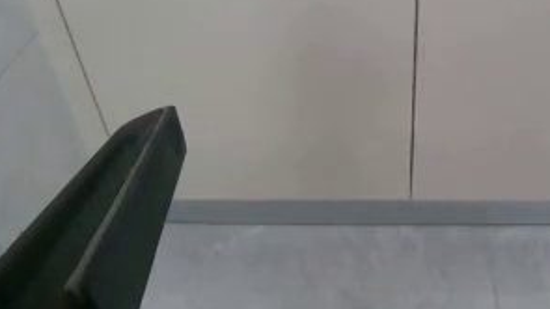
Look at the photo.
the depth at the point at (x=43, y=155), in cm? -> 74.0 cm
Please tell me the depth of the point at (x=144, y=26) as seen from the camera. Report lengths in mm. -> 701 mm
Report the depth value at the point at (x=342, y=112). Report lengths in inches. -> 29.7 in
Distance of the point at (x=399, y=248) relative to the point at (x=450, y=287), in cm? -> 10.4 cm
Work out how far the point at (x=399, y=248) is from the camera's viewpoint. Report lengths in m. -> 0.927 m
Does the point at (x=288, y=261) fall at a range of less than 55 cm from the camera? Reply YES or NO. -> NO
